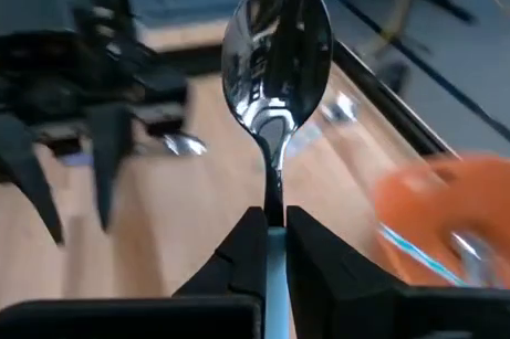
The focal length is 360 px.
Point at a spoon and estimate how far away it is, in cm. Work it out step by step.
Pixel: (276, 52)
Edges: (222, 84), (316, 107)
Apparent size = √((316 - 222)² + (107 - 84)²) = 97 px
True size ≈ 3.1 cm
Distance = focal length · true size / apparent size = 360 · 3.1 / 97 = 11.5 cm
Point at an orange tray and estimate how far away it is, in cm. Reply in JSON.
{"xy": [478, 193], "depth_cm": 33.5}
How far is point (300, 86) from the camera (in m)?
0.113
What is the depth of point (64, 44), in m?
0.205
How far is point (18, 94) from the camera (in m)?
0.220
